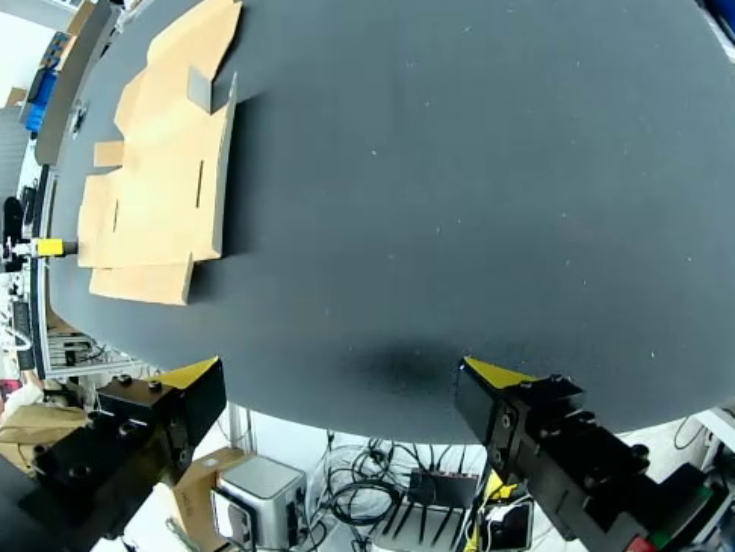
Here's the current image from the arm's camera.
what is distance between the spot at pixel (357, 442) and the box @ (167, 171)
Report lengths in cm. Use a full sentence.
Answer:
The spot at pixel (357, 442) and the box @ (167, 171) sit about 89.1 cm from each other.
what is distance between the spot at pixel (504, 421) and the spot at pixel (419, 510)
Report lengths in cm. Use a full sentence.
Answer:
The spot at pixel (504, 421) and the spot at pixel (419, 510) sit about 100.1 cm from each other.
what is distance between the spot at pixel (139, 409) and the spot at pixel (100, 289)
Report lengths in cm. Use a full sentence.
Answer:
The spot at pixel (139, 409) and the spot at pixel (100, 289) sit about 38.4 cm from each other.
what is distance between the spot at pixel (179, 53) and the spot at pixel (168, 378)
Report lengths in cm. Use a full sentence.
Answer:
The spot at pixel (179, 53) and the spot at pixel (168, 378) sit about 42.1 cm from each other.
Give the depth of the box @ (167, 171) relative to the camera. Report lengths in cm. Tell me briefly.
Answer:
The box @ (167, 171) is at a depth of 26.8 cm.
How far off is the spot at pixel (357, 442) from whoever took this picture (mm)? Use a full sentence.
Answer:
Along the camera's viewing axis, the spot at pixel (357, 442) is 885 mm out.
